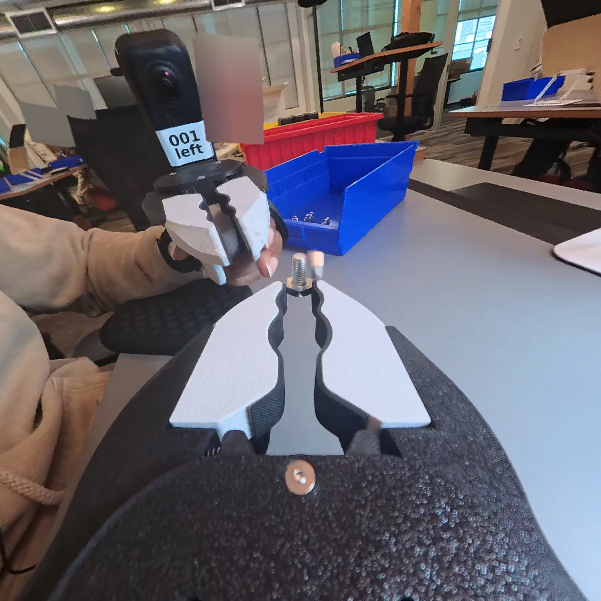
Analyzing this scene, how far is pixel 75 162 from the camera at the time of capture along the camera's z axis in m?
3.210

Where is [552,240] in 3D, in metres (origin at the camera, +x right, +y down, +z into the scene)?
(0.339, -0.081, 0.339)

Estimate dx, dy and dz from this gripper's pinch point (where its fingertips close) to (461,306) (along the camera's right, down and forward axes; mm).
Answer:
(172, 15, 126)

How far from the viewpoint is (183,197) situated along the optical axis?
0.590ft

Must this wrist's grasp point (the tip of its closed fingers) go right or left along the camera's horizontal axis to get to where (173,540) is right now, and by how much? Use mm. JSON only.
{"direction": "left", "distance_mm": 21}

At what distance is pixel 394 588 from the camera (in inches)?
1.47

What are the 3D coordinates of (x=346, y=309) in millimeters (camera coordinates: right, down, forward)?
(19, 4, 105)

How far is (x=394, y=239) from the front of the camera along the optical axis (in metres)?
0.404

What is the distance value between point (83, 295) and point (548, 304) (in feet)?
1.812

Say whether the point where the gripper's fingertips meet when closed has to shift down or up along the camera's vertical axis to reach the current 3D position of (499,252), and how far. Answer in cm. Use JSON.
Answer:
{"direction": "up", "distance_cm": 5.6}

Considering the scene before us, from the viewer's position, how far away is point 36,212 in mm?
2850

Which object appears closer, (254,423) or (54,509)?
(254,423)

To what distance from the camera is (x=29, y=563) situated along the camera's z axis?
0.162 meters

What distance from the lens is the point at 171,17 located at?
4694mm

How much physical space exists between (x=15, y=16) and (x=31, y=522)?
24.518 ft

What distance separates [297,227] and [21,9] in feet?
22.741

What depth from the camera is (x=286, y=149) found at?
2.349 ft

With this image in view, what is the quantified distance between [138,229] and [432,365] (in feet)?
3.828

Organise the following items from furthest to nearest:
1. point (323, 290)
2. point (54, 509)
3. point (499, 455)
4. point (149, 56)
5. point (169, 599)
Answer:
point (54, 509)
point (149, 56)
point (323, 290)
point (499, 455)
point (169, 599)

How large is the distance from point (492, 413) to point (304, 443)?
0.139 metres

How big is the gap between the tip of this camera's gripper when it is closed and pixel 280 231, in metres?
0.120

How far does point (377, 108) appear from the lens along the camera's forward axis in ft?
14.409

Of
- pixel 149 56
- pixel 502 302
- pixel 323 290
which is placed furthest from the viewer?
pixel 502 302

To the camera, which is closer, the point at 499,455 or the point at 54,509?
the point at 499,455

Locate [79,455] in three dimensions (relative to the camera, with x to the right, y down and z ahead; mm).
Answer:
(-192, 134, 218)

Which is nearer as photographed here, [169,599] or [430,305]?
[169,599]

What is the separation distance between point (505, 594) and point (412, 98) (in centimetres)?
412.9
